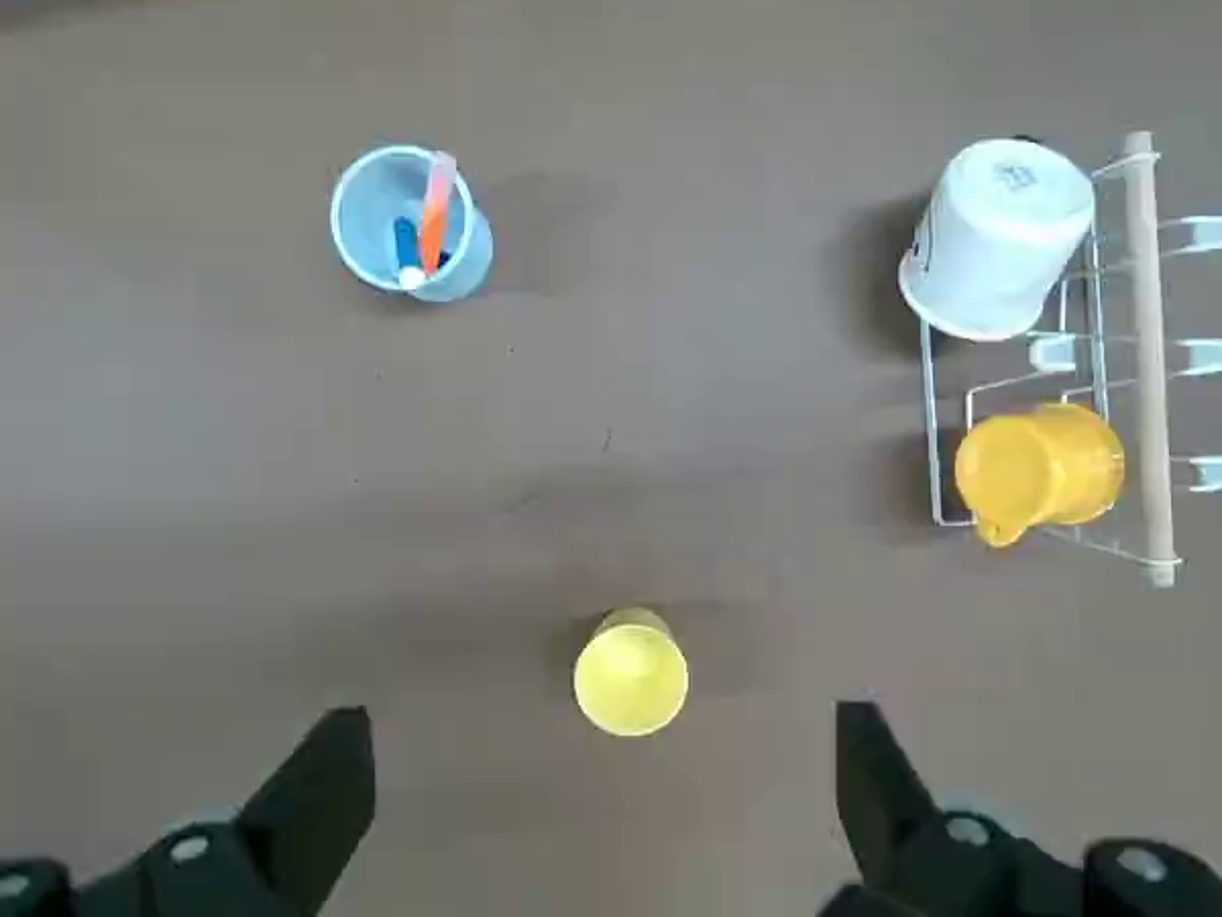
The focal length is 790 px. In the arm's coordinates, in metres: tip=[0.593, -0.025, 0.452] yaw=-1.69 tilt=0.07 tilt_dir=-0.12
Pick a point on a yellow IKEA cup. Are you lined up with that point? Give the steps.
Yellow IKEA cup: at (1043, 467)
Spot straight below the gripper: (645, 477)
Gap right in the picture ≈ 0.224 m
Gap up in the picture ≈ 0.020 m
Picture right, in the arm's axes = (cos(yaw), sin(yaw)) = (cos(-1.69), sin(-1.69)) = (-0.119, -0.993)
Picture up, in the arm's axes = (-sin(yaw), cos(yaw)) = (0.993, -0.119)
Move = gap right × picture right + gap up × picture up = 0.224 × (-0.119, -0.993) + 0.020 × (0.993, -0.119) = (-0.007, -0.225) m
Target = tip + move = (0.593, -0.025) + (-0.007, -0.225) = (0.586, -0.250) m
Length of the move = √((-0.007)² + (-0.225)²) = 0.225 m
Lined up (within 0.02 m)? 0.225 ≥ 0.02, so no
